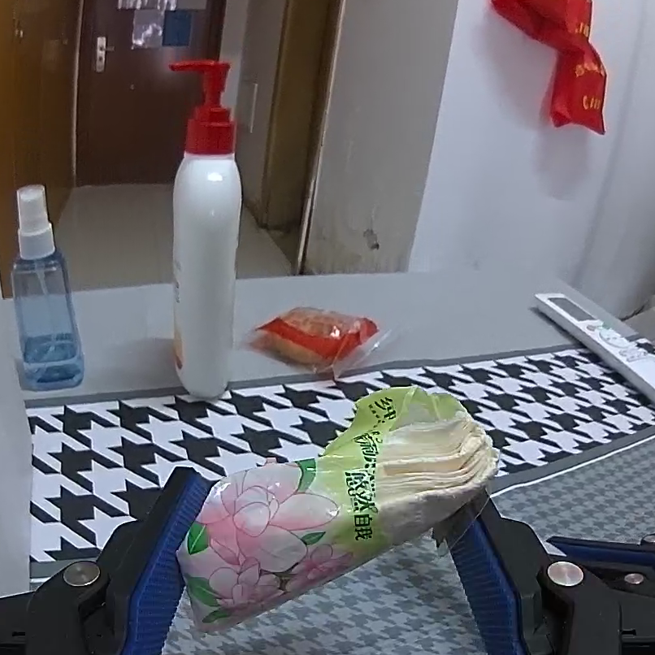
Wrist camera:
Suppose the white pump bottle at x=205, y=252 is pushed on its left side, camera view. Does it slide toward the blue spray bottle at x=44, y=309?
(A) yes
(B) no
(B)

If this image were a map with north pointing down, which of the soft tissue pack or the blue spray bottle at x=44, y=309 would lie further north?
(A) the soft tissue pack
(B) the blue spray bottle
(A)

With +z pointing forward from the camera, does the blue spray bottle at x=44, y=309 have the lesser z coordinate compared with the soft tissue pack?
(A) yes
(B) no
(B)

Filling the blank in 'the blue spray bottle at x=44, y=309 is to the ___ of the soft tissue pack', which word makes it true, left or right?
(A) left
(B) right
(A)

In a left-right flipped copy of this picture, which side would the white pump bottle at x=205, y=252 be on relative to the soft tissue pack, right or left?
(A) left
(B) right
(B)

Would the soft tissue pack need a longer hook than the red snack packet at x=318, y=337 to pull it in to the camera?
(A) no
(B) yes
(A)

